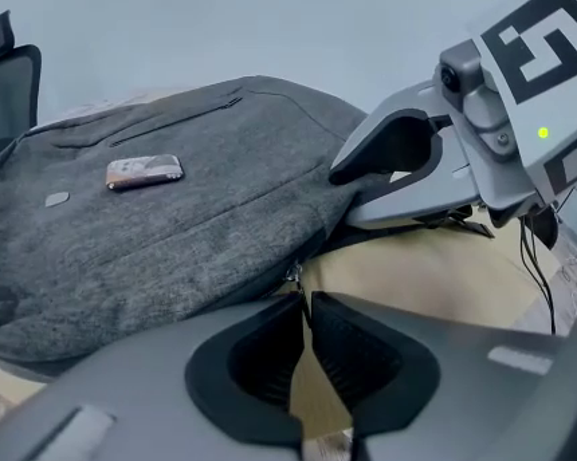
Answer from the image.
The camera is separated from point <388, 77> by 0.74 metres.
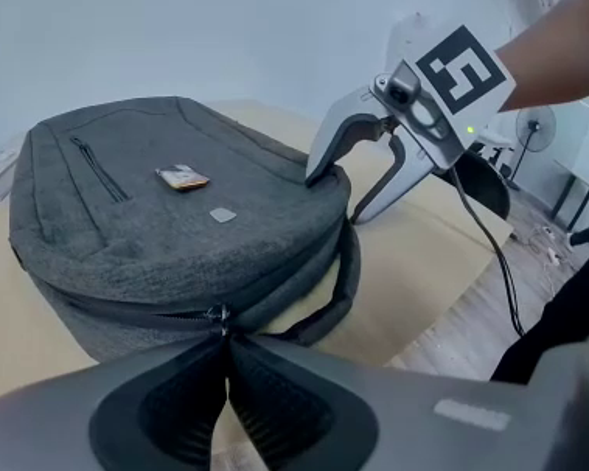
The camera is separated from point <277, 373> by 0.07 metres.
